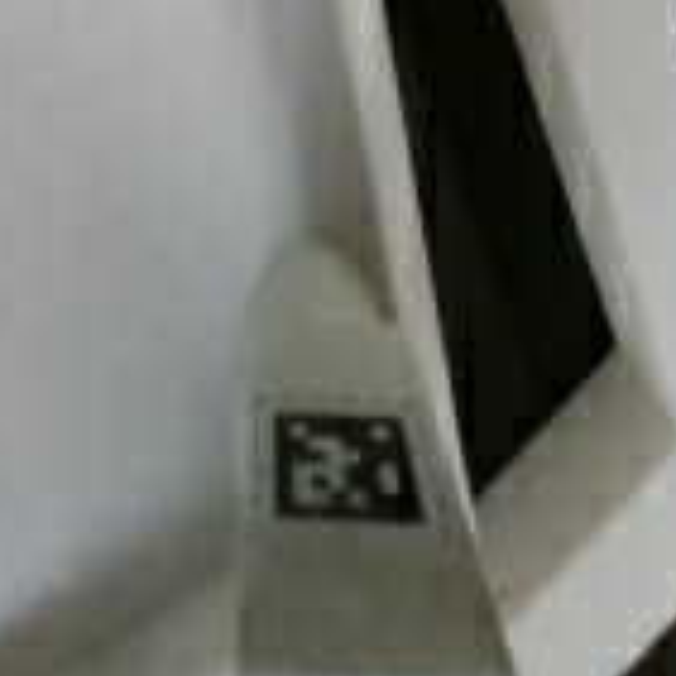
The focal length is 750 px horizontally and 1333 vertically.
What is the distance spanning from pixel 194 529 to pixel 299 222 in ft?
0.154

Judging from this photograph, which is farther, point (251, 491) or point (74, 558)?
point (74, 558)

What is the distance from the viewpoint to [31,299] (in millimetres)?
158

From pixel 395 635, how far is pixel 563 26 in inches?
2.95

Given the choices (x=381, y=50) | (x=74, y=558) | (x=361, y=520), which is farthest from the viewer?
(x=74, y=558)

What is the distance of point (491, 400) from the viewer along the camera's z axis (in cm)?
17.9

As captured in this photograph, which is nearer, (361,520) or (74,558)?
(361,520)

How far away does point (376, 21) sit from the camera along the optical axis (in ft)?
0.489

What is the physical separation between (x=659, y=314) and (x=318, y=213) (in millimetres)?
66

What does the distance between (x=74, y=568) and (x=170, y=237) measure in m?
0.050

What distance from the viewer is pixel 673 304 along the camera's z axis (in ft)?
0.476

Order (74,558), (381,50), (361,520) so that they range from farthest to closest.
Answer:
1. (74,558)
2. (381,50)
3. (361,520)

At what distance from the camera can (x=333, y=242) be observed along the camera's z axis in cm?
16.1

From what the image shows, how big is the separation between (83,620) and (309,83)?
8.7 centimetres

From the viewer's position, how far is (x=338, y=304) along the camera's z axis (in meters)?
0.157

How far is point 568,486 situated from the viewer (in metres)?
0.166

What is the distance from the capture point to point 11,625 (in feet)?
0.566

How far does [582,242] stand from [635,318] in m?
0.022

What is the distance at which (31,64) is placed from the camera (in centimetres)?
14.9

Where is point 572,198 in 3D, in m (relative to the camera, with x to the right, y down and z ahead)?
(0.050, -0.017, 0.168)

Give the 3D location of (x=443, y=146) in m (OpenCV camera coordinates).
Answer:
(0.023, -0.023, 0.166)

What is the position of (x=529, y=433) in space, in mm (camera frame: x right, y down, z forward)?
(45, 13, 182)
